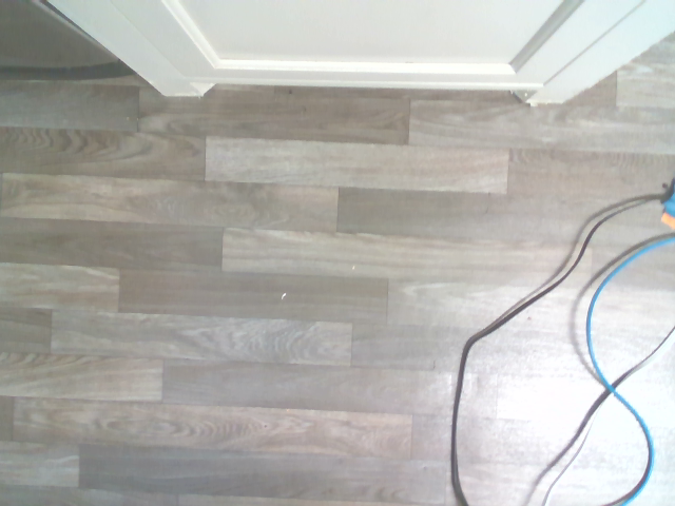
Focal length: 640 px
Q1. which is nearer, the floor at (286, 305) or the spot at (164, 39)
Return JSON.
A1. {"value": "spot at (164, 39)"}

